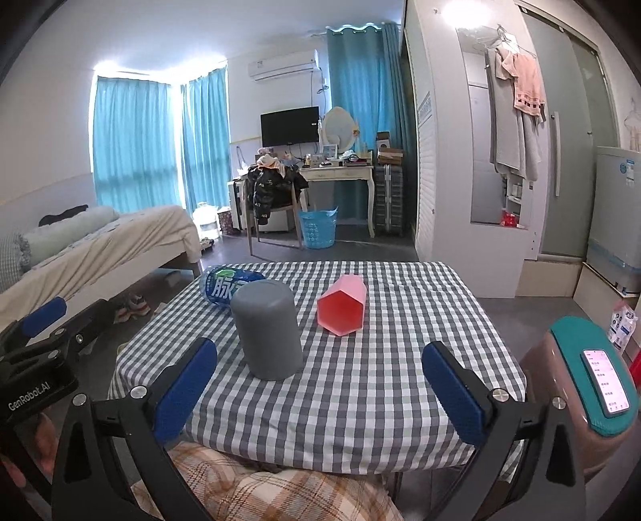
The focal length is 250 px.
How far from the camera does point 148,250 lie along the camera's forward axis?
4.256 ft

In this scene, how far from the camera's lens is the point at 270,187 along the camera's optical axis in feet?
5.86

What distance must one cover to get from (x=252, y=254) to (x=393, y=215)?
1.40m

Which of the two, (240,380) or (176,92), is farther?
(176,92)

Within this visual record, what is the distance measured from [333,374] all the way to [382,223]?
7.504ft

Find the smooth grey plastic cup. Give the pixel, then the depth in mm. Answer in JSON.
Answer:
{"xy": [269, 329], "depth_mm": 239}

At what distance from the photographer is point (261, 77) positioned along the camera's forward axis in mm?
2312

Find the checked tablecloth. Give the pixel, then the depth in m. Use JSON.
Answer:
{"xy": [361, 381], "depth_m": 0.256}

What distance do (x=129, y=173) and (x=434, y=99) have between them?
3371 millimetres

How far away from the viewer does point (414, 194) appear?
2.28 meters

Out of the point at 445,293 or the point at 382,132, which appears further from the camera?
the point at 382,132

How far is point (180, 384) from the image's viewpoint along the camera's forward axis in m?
0.07

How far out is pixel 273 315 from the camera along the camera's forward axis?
9.33 inches

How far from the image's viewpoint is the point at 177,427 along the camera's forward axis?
0.06m

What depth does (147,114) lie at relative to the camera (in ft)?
7.54

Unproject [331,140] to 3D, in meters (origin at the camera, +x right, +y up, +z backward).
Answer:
(0.123, 1.422, -2.459)

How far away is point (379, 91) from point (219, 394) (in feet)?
9.72

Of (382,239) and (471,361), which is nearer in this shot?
(471,361)

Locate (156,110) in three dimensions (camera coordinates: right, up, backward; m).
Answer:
(-2.369, 2.293, -2.416)
